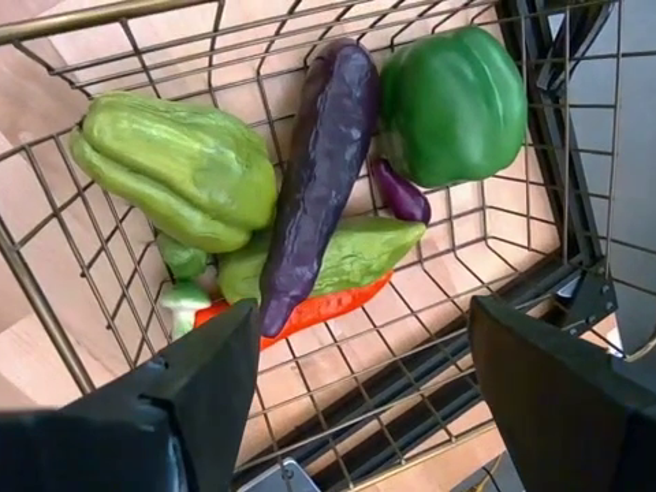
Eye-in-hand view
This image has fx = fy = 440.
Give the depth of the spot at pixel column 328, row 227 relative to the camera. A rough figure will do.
About 24 centimeters.
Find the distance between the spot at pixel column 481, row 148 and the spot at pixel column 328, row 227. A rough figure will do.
About 9 centimeters.
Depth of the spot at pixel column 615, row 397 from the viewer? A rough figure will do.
About 6 centimeters.
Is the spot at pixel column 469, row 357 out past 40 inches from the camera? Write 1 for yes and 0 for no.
0
